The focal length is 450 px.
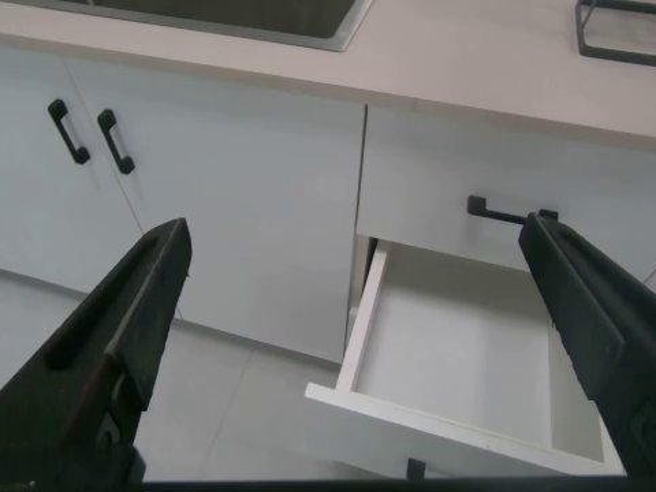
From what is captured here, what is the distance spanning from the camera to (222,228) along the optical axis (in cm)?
69.6

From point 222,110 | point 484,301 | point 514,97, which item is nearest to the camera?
point 514,97

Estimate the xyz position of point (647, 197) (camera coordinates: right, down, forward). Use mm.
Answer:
(327, -50, 456)

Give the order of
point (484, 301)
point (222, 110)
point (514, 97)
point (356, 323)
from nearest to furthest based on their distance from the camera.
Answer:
point (514, 97) < point (222, 110) < point (356, 323) < point (484, 301)

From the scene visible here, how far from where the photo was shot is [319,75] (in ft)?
1.452

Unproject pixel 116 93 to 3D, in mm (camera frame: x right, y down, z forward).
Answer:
(-258, -186, 537)

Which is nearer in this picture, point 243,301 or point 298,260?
point 298,260

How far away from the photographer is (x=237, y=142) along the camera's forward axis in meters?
0.547

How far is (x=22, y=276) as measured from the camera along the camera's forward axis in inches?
45.50

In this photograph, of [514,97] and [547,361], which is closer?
[514,97]

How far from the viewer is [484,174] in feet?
1.599

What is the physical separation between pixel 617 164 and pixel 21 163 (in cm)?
82.8

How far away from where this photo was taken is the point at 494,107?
0.418m

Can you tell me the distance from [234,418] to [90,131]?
64.6 centimetres

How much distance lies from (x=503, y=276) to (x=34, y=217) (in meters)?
0.875

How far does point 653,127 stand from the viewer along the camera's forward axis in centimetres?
40.9

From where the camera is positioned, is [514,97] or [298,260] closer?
[514,97]

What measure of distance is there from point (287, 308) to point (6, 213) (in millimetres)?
576

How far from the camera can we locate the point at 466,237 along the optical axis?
0.568 m

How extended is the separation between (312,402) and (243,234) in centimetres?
30.0

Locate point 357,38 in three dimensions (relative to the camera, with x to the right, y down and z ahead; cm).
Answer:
(3.2, -23.3, 50.1)

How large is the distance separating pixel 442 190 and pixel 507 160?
0.266 ft

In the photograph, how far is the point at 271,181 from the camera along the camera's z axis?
1.912 feet
